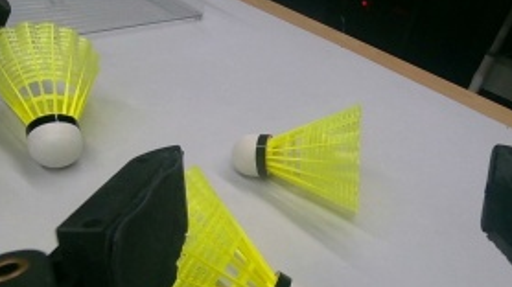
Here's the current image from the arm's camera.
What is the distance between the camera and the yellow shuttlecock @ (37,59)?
From the viewpoint of this photo, the yellow shuttlecock @ (37,59) is 23.0 centimetres away.
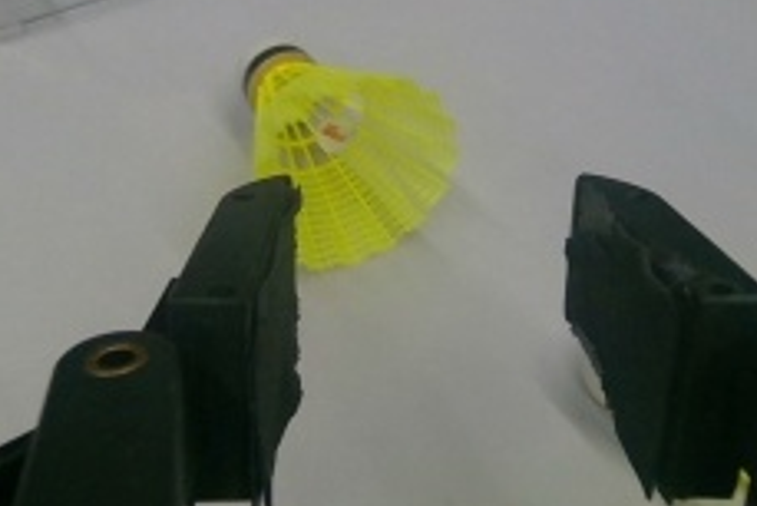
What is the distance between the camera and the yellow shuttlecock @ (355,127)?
From the viewpoint of this photo, the yellow shuttlecock @ (355,127) is 22.3 centimetres away.
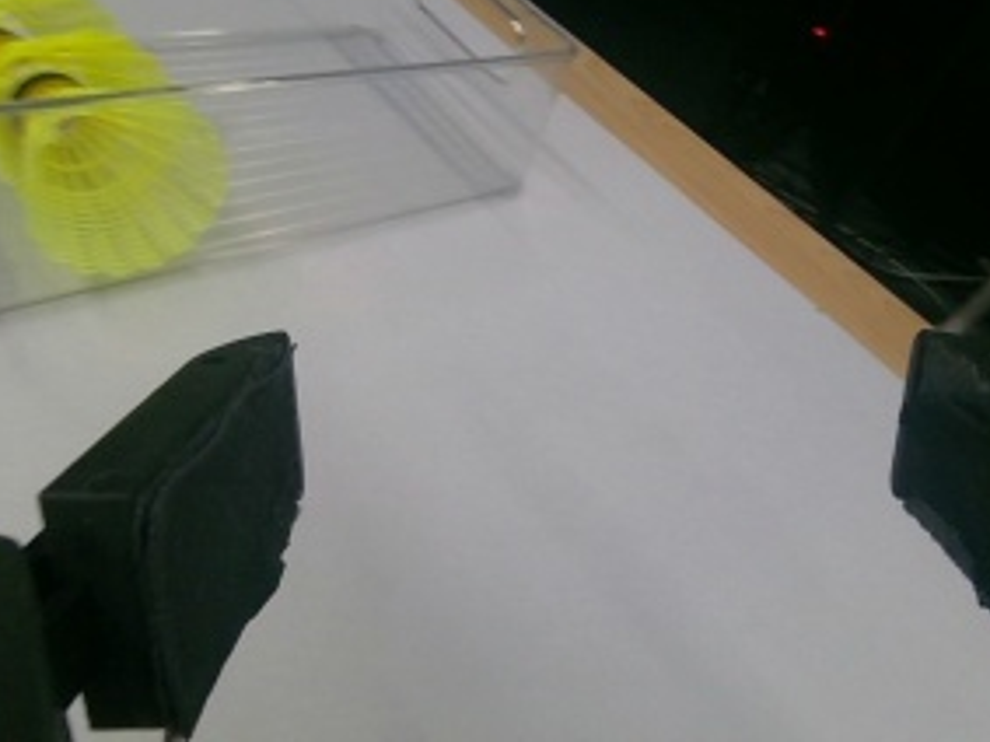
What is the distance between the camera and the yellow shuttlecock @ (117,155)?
From the viewpoint of this photo, the yellow shuttlecock @ (117,155) is 22.4 centimetres away.
